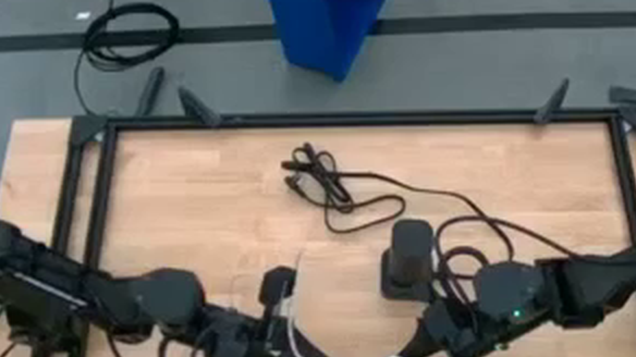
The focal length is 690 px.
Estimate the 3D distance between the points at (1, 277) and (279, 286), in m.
0.34
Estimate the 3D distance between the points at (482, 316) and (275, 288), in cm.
24.5
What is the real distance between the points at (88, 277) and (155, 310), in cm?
10.2
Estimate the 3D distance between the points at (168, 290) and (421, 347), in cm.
31.3
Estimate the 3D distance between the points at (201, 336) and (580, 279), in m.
0.44
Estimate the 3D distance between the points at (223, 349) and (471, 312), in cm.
29.2
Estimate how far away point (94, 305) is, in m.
0.78
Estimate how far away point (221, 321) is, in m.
0.75
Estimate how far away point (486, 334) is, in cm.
80.3
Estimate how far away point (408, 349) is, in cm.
85.9
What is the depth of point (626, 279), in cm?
75.6
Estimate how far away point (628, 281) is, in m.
0.75
